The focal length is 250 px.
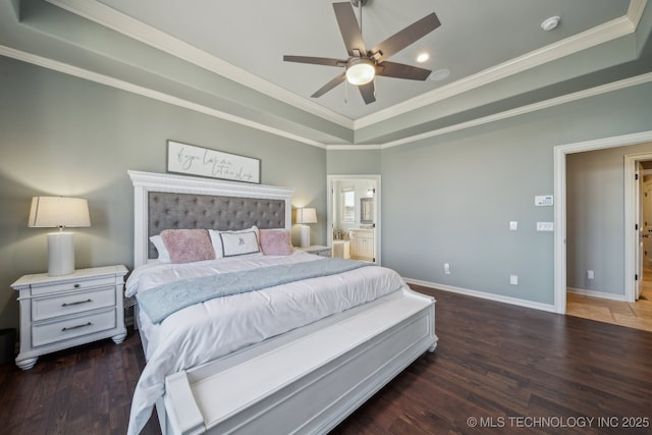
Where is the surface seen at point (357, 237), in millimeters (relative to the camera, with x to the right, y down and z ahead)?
(871, 571, 7102)

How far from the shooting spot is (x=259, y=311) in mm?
1503

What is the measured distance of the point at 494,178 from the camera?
369cm

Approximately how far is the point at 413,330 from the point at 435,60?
286 cm

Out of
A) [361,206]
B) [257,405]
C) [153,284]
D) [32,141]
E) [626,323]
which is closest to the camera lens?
[257,405]

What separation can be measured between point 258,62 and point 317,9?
3.36 ft

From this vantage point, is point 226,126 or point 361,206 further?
point 361,206

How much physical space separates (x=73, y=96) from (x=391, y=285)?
3.65m

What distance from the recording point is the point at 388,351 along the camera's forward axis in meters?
1.83

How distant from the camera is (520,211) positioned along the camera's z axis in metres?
3.47

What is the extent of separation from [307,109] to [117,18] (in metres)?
2.29

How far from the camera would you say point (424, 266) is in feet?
14.7

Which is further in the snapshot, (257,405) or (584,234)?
(584,234)

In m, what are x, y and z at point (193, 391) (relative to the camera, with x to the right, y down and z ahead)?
(-0.63, 0.83, 1.20)

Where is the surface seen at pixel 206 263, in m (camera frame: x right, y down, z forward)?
(-1.27, 0.48, 2.68)

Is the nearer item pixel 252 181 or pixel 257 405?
pixel 257 405

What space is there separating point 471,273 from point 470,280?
0.11m

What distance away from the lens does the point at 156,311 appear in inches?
56.6

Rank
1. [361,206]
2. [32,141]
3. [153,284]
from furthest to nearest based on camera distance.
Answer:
[361,206] > [32,141] > [153,284]

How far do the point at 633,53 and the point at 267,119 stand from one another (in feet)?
12.9

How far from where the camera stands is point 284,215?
4.14 m

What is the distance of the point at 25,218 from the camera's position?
7.64 ft

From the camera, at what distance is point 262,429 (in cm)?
117
